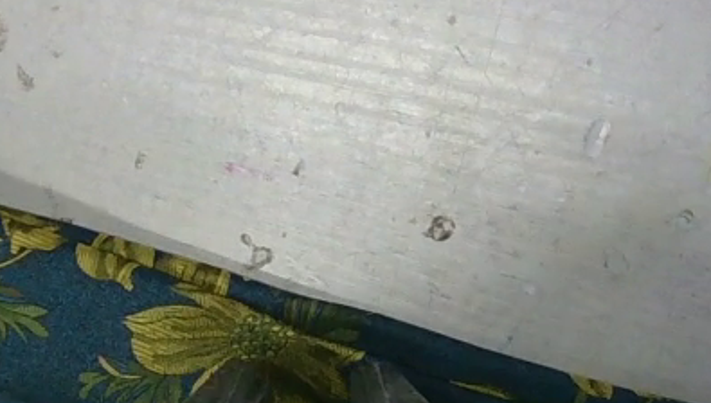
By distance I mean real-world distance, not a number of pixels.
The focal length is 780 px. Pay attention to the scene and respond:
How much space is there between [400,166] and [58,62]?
0.078 m

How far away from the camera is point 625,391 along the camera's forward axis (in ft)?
0.462

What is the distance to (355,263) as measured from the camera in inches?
6.06

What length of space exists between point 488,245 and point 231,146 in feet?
0.181

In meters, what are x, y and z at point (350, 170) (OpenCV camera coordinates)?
(-0.001, -0.006, 0.155)

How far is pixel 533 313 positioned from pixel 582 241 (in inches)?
0.62

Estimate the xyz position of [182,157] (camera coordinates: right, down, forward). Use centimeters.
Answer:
(-3.6, -0.9, 16.3)

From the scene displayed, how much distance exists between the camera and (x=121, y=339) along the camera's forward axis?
153mm

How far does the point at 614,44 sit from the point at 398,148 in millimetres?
43

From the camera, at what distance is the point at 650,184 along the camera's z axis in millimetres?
143

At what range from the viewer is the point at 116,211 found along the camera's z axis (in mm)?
166

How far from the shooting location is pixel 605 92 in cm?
14.5

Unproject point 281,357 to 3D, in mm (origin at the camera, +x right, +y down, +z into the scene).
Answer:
(-14, 30, 149)

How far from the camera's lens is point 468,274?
0.149 metres

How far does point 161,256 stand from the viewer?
6.29 inches

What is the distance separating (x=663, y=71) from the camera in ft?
0.469

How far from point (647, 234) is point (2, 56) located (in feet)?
0.457
